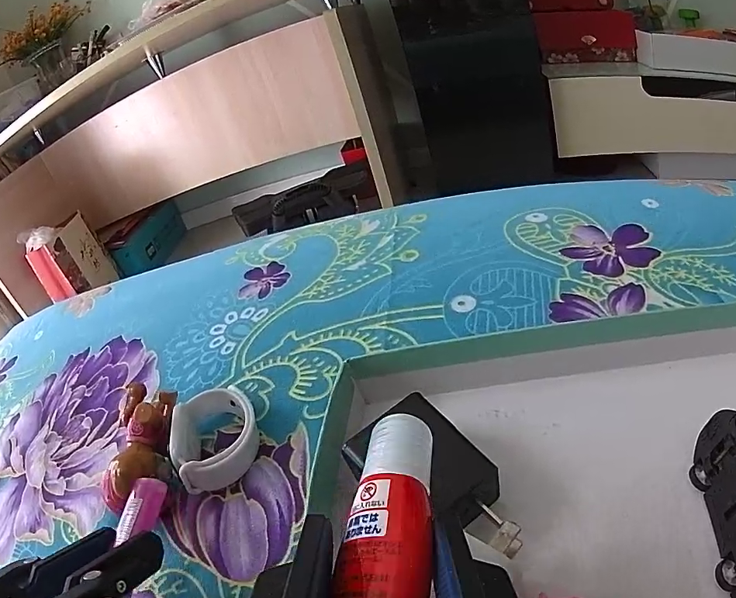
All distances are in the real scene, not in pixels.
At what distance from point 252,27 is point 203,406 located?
1.503 meters

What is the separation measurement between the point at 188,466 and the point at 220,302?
0.561 ft

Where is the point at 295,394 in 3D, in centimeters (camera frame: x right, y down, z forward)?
(-4.1, 5.3, 26.2)

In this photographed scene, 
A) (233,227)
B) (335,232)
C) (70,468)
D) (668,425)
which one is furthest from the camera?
(233,227)

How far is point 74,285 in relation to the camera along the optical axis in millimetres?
1269

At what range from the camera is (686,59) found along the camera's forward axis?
98.7cm

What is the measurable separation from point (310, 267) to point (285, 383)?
11.0 cm

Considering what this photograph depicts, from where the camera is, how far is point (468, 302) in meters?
0.277

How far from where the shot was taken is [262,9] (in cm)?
129.2

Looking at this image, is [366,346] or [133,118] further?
[133,118]

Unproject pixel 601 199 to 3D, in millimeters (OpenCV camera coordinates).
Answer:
(174, -83, 327)

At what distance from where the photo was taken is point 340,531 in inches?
6.97

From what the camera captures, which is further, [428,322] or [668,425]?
[428,322]

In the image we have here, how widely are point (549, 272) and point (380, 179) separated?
0.752 m

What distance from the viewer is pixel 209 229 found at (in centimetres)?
171.8

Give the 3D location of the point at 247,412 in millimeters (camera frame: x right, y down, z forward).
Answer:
(-64, 58, 240)

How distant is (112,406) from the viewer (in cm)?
30.7

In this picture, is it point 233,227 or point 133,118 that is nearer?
point 133,118

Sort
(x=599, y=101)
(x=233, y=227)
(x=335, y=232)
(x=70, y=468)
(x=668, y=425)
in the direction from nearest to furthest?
(x=668, y=425)
(x=70, y=468)
(x=335, y=232)
(x=599, y=101)
(x=233, y=227)

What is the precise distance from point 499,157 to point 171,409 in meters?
1.133

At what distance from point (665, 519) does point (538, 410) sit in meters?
0.078

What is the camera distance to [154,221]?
1.609m

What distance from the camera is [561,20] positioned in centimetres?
110.3
